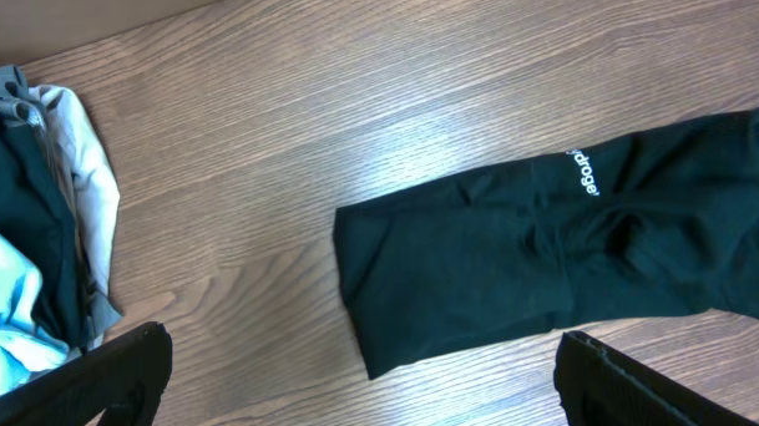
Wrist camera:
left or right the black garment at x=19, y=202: Left.
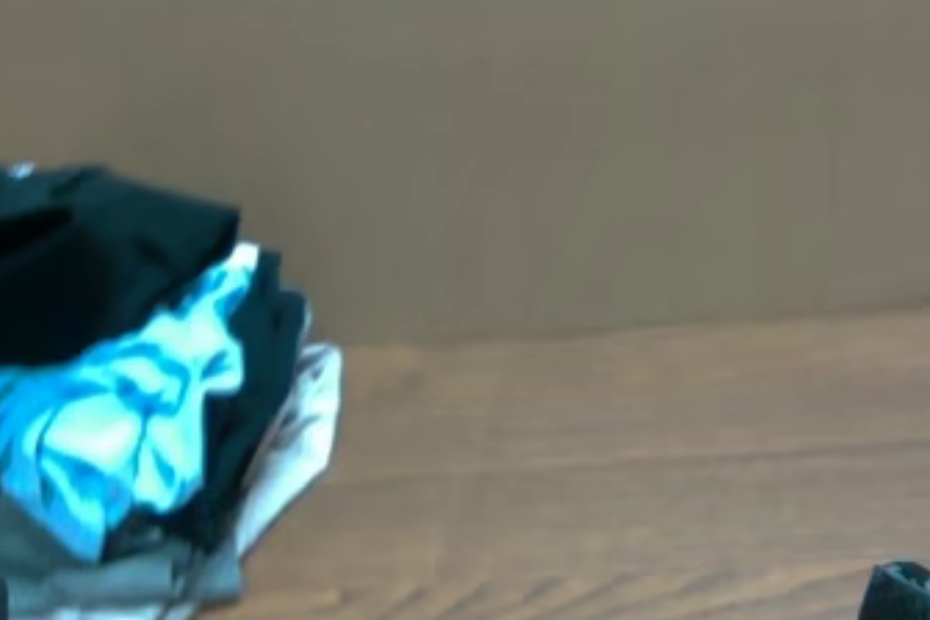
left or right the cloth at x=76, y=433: Left.
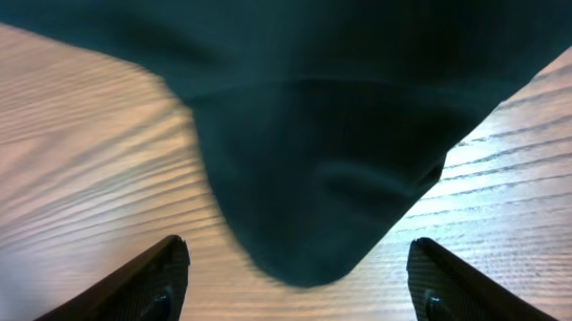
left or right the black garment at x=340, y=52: Right.
